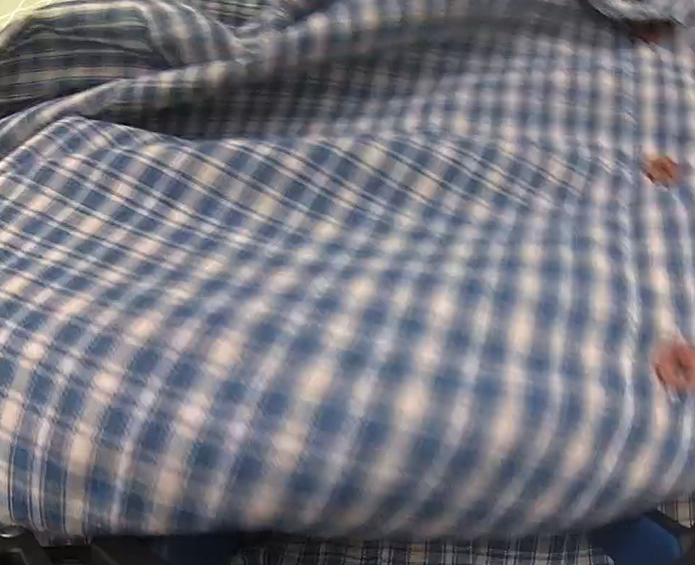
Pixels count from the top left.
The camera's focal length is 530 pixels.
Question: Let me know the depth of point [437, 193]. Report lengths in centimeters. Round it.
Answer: Somewhere near 16 centimeters.

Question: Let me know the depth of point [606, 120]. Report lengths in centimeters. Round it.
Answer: Somewhere near 17 centimeters.

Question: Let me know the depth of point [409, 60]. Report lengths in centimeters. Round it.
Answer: Somewhere near 19 centimeters.

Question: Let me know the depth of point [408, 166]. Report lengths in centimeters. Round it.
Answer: Somewhere near 16 centimeters.

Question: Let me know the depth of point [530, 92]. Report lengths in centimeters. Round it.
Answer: Somewhere near 18 centimeters.

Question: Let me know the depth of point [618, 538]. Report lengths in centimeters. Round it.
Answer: Somewhere near 10 centimeters.

